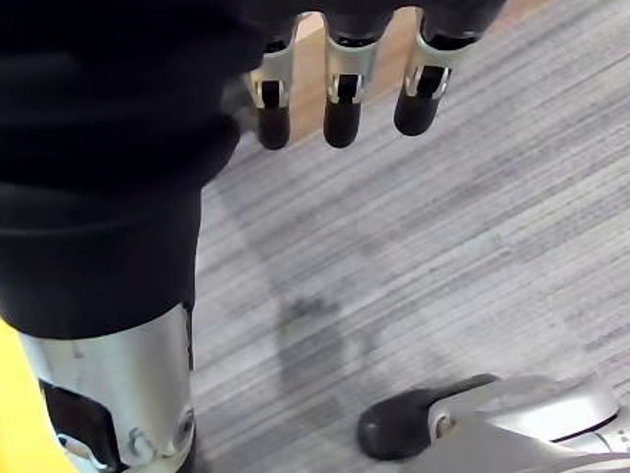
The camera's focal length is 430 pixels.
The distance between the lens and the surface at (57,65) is 38 mm.
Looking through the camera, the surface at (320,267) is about 630 mm away.
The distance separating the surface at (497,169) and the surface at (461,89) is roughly 135 mm.
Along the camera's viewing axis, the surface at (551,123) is 625 mm out.
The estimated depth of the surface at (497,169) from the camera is 622 mm.
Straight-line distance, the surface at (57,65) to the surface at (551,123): 695 mm.
